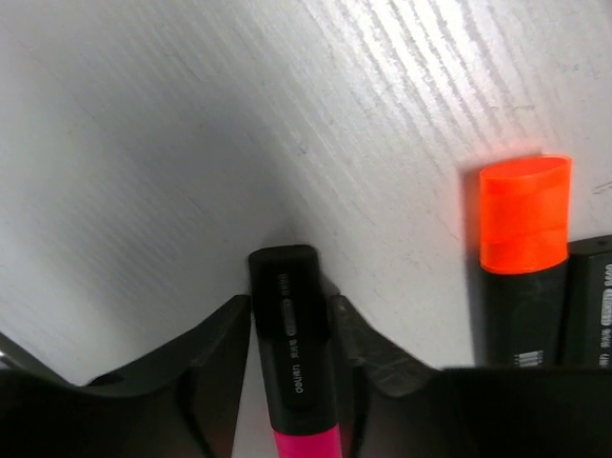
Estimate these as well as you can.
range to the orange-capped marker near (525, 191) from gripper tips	8 cm
